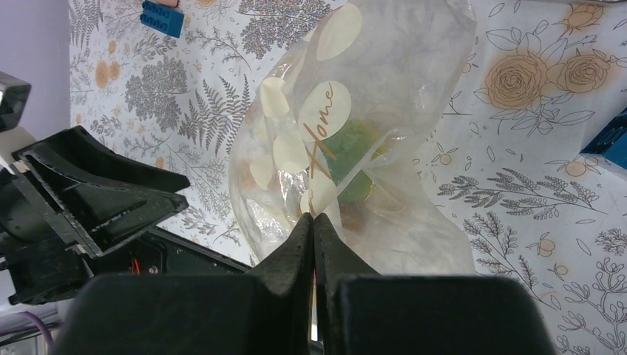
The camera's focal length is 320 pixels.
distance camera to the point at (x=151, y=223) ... 28.9 centimetres
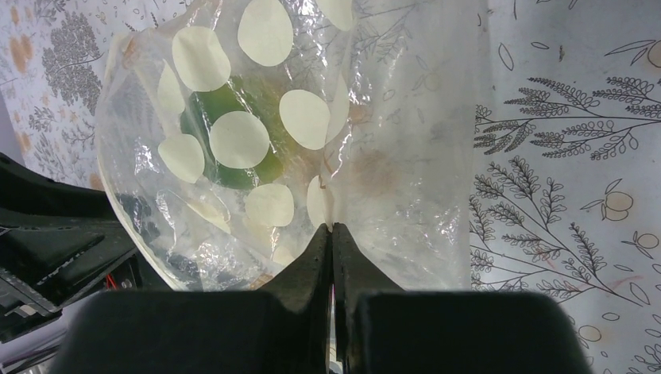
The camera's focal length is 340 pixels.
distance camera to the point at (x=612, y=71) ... 13.6 centimetres
